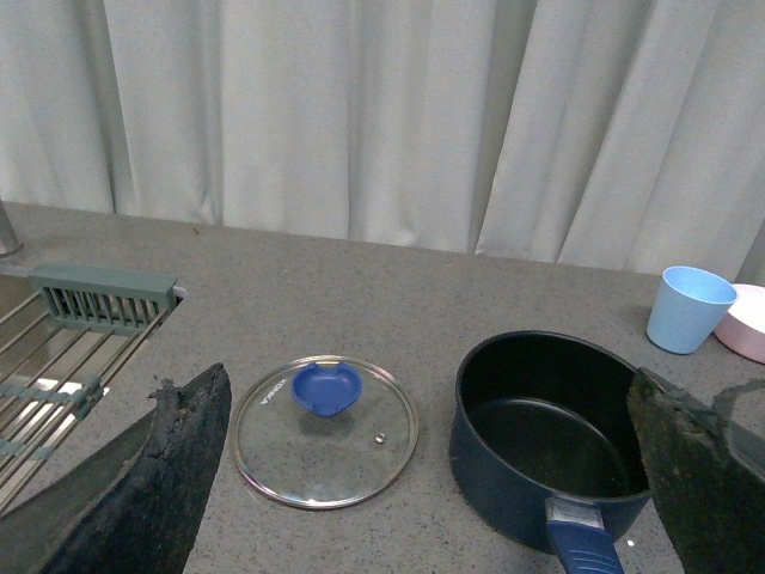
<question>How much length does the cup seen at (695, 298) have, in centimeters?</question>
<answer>10 cm.</answer>
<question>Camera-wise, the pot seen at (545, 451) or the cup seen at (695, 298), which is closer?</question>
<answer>The pot.</answer>
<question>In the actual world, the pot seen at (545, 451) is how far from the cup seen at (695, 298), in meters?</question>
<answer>0.25 m.</answer>
